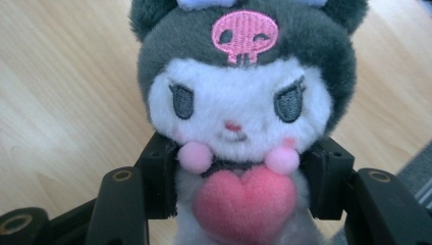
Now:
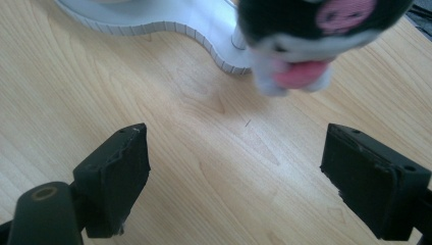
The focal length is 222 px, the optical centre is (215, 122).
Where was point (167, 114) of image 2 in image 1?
hidden
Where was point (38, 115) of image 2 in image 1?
[118, 50]
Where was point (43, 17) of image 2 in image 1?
out of view
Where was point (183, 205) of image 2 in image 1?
hidden
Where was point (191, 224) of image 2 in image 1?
hidden
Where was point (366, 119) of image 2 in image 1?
[368, 78]
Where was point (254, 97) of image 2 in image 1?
hidden
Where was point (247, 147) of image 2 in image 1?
hidden
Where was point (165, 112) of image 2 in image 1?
hidden
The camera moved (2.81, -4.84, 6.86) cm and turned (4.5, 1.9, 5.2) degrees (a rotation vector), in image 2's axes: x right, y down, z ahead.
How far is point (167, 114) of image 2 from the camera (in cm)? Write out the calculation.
Match in image 1: hidden, so can't triangulate
Depth ≈ 20.9 cm
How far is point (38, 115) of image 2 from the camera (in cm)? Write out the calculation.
Match in image 1: (118, 50)
Lens distortion: small
Without the rotation = (118, 50) rotated by (-4.5, -1.9, -5.2) degrees = (106, 77)
Parallax in x = 106 - 38 = 68 px
Pixels from centre = 106 - 215 = -109 px
Depth = (focal length * move right - pixels from centre * move ahead) / parallax = (222 * 2.81 - (-109) * 6.86) / 68 = (623.82 - (-747.74)) / 68 = 1371.56 / 68 = 20.2 cm
